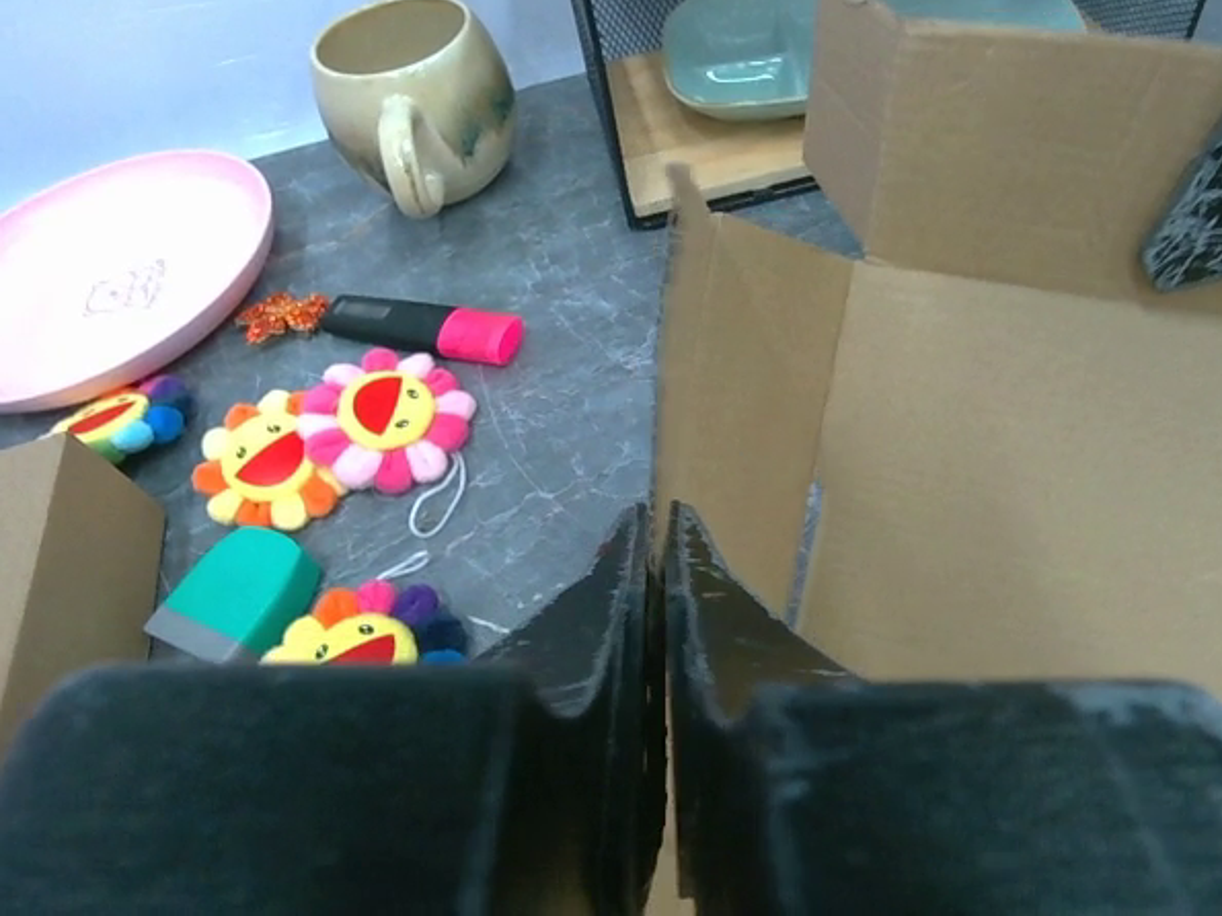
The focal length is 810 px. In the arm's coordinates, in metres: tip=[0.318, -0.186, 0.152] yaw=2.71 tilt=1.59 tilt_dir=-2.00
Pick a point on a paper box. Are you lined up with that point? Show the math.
Paper box: pixel (79, 526)
Going straight down, the gripper lands at: (720, 772)
Gap right in the image ≈ -0.224 m
Gap up in the image ≈ 0.075 m
Image right, in the arm's axes = (cos(yaw), sin(yaw)) = (cos(2.71), sin(2.71)) = (-0.908, 0.418)
Image up, in the arm's axes = (-sin(yaw), cos(yaw)) = (-0.418, -0.908)
Move = gap right × image right + gap up × image up = -0.224 × (-0.908, 0.418) + 0.075 × (-0.418, -0.908) = (0.172, -0.162) m
Target = tip + move = (0.318, -0.186) + (0.172, -0.162) = (0.490, -0.348) m
Distance to move = √(0.172² + (-0.162)²) = 0.236 m
Lined up (within 0.02 m)? 0.236 ≥ 0.02, so no
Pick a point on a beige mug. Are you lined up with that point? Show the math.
Beige mug: pixel (413, 83)
Going straight down, the gripper lands at: (720, 772)
Gap right in the image ≈ -0.128 m
Gap up in the image ≈ 0.291 m
Image right, in the arm's axes = (cos(yaw), sin(yaw)) = (cos(2.71), sin(2.71)) = (-0.908, 0.418)
Image up, in the arm's axes = (-sin(yaw), cos(yaw)) = (-0.418, -0.908)
Move = gap right × image right + gap up × image up = -0.128 × (-0.908, 0.418) + 0.291 × (-0.418, -0.908) = (-0.005, -0.318) m
Target = tip + move = (0.318, -0.186) + (-0.005, -0.318) = (0.313, -0.504) m
Distance to move = √((-0.005)² + (-0.318)²) = 0.318 m
Lined up (within 0.02 m)? 0.318 ≥ 0.02, so no
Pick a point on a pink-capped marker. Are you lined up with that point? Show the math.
Pink-capped marker: pixel (407, 325)
Going straight down, the gripper lands at: (720, 772)
Gap right in the image ≈ -0.139 m
Gap up in the image ≈ 0.201 m
Image right, in the arm's axes = (cos(yaw), sin(yaw)) = (cos(2.71), sin(2.71)) = (-0.908, 0.418)
Image up, in the arm's axes = (-sin(yaw), cos(yaw)) = (-0.418, -0.908)
Move = gap right × image right + gap up × image up = -0.139 × (-0.908, 0.418) + 0.201 × (-0.418, -0.908) = (0.042, -0.241) m
Target = tip + move = (0.318, -0.186) + (0.042, -0.241) = (0.360, -0.427) m
Distance to move = √(0.042² + (-0.241)²) = 0.245 m
Lined up (within 0.02 m)? 0.245 ≥ 0.02, so no
